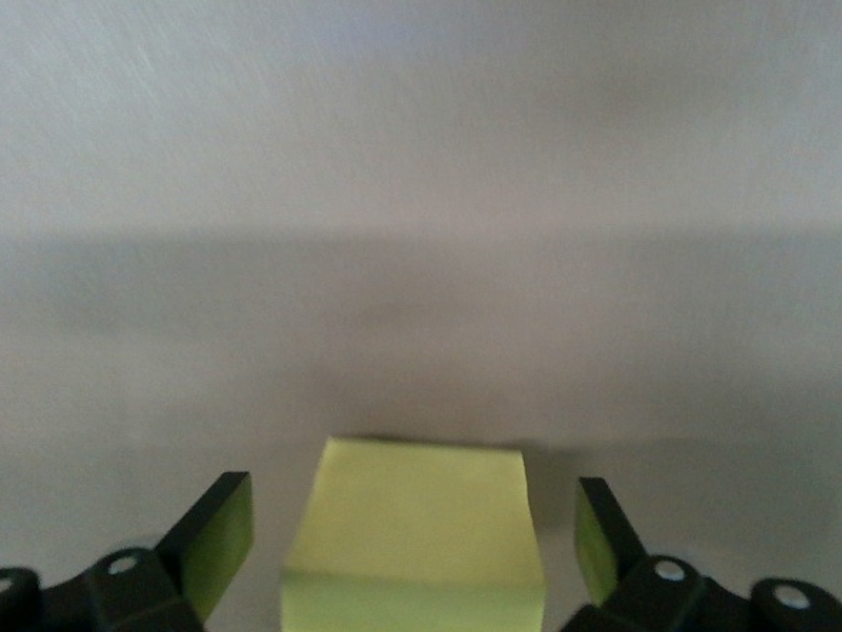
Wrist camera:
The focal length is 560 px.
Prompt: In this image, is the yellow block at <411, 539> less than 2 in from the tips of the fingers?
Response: yes

